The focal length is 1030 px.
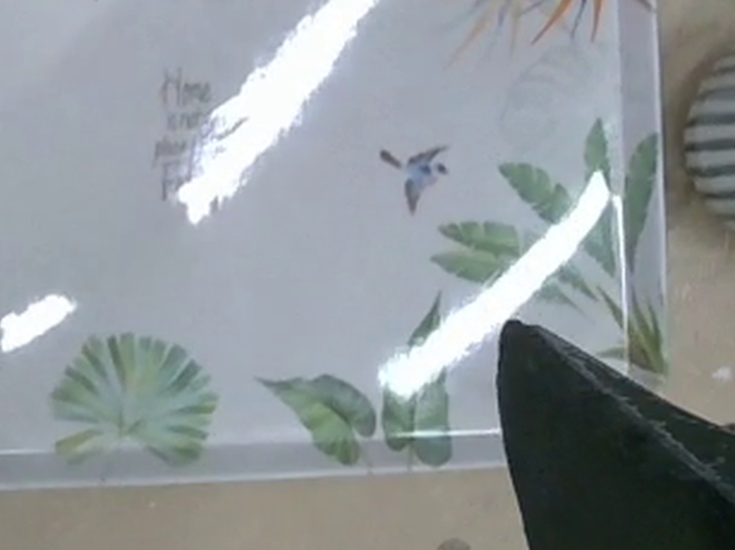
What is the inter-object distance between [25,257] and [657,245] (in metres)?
0.28

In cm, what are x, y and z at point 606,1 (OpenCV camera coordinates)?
(11.1, -12.9, 48.6)

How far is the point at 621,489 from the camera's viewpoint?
10.6 cm

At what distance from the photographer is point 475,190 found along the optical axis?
477 mm

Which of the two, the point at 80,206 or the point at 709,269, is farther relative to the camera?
the point at 709,269

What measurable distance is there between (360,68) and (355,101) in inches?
0.61

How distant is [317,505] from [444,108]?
0.618 ft

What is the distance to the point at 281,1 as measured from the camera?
1.487 ft

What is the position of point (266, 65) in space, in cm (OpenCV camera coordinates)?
(-4.6, -9.4, 45.3)

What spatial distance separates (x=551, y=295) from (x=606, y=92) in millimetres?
98

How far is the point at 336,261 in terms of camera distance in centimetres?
46.5

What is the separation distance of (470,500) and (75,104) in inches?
9.98

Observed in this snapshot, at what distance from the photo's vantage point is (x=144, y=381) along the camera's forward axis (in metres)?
0.45

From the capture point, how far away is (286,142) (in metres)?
0.46

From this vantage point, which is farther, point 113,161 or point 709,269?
point 709,269

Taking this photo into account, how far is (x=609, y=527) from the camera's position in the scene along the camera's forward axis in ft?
0.36

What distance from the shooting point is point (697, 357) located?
0.51 meters

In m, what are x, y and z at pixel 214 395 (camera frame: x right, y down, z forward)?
(-0.069, 0.053, 0.458)

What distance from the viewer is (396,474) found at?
0.48 metres

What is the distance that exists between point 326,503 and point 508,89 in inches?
8.10
